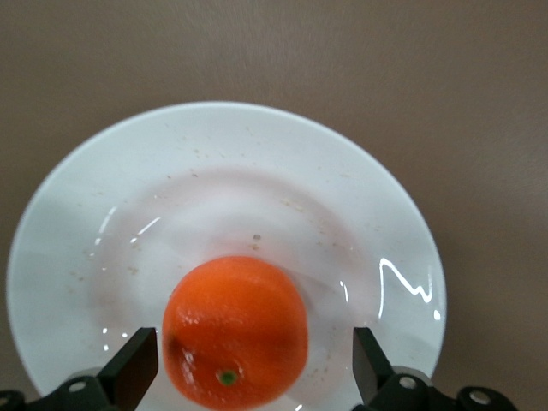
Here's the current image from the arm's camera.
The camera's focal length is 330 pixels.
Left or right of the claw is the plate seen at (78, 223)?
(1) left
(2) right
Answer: 1
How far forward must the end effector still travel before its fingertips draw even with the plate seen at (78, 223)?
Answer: 1.2 centimetres.
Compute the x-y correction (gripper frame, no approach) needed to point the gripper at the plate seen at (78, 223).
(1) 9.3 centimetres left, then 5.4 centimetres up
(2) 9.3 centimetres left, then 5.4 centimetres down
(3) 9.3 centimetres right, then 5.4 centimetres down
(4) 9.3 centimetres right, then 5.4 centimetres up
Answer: 1
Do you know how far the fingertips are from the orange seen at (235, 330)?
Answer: 2.1 centimetres.
